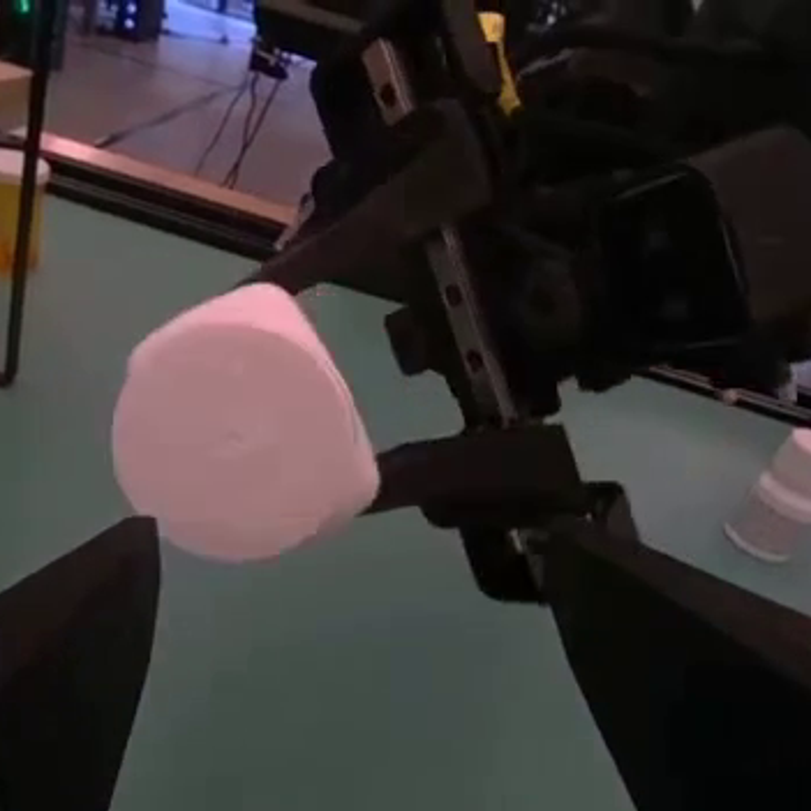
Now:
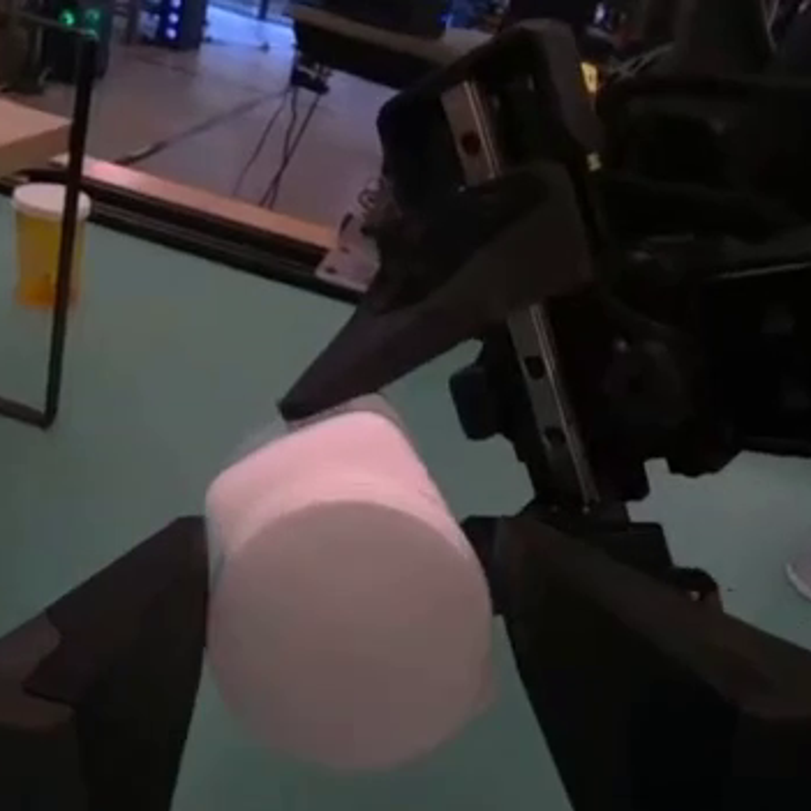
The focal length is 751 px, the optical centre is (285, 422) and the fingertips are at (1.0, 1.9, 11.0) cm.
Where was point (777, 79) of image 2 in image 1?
[686, 39]
